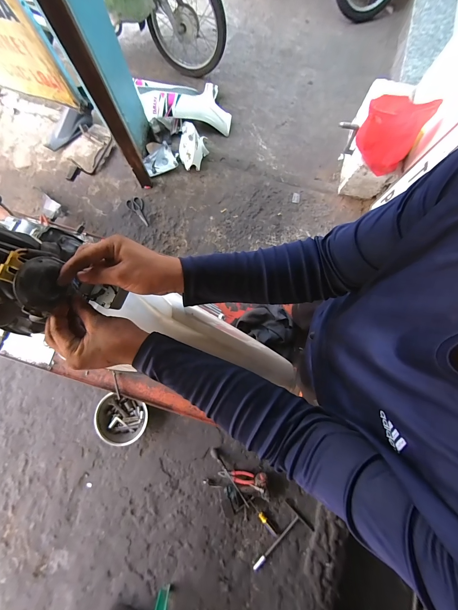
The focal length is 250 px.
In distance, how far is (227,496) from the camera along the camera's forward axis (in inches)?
47.55

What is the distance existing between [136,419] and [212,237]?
112.2 cm

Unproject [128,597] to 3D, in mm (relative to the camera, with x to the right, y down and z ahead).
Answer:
(-488, 1406, 1213)

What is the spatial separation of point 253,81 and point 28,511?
3.013 meters

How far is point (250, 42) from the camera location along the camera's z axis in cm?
178.7

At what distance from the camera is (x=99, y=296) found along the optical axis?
1.069 feet

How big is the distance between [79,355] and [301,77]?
2344 millimetres

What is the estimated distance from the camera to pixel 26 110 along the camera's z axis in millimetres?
1631

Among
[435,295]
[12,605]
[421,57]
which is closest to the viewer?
[435,295]

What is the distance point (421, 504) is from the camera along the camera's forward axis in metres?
0.198

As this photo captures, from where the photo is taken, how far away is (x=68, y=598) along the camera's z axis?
1.216m

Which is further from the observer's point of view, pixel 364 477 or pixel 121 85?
pixel 121 85

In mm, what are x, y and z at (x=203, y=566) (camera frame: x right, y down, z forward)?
(-126, 1282, 1240)

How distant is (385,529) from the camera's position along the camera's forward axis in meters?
0.216

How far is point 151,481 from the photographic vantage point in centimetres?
128.9

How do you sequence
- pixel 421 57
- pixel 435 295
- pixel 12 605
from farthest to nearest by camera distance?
pixel 421 57 > pixel 12 605 > pixel 435 295

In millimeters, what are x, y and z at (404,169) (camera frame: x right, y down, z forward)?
(933, -728, 1308)

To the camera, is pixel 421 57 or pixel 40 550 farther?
pixel 421 57

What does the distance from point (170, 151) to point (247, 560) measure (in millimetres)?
2309

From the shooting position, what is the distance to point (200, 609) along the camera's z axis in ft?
3.992

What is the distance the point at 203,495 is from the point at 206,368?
130.9 cm

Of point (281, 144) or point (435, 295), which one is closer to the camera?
point (435, 295)

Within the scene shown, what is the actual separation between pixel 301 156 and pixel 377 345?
1770 millimetres
